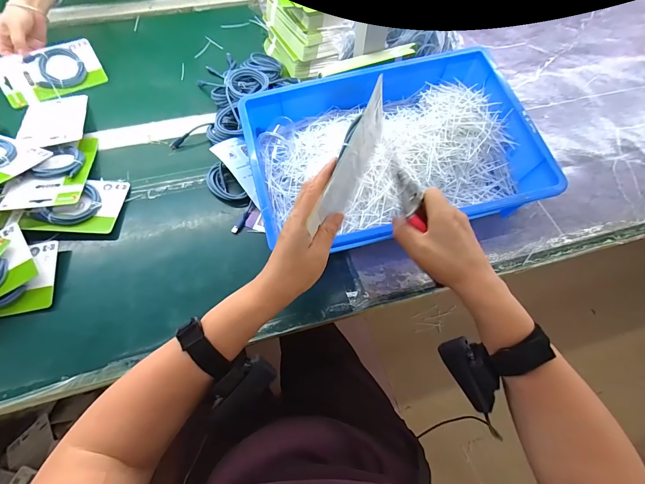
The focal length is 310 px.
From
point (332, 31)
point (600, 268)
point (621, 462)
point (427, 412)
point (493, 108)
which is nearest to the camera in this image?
point (621, 462)

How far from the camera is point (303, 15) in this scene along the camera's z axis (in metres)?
0.58

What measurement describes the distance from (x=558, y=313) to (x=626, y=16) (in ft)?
4.63

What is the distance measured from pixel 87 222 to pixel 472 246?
542mm

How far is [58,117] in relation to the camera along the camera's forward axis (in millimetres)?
585

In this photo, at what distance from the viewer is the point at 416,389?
3.434 ft

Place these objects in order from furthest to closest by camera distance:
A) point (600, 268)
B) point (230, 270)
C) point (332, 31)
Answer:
1. point (600, 268)
2. point (332, 31)
3. point (230, 270)

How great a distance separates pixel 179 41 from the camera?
0.79 meters

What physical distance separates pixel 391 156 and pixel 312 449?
414 mm

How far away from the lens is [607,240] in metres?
0.50

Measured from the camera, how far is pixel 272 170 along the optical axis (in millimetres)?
526

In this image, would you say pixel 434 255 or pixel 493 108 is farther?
pixel 493 108

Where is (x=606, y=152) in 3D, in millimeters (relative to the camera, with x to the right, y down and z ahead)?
(526, -165, 582)

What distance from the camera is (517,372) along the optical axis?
0.29 m

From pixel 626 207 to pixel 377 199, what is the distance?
0.43 meters

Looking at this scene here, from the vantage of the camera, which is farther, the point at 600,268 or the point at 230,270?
the point at 600,268

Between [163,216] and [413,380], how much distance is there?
3.093ft

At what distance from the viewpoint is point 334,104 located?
1.803 ft

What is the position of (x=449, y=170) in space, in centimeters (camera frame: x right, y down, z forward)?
(20.1, -11.2, 49.6)

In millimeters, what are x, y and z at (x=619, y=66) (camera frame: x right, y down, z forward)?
(671, -396, 709)

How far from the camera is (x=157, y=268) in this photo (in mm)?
466

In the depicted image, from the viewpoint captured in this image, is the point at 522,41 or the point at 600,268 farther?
the point at 600,268

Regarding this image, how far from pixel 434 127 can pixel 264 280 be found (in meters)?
0.38
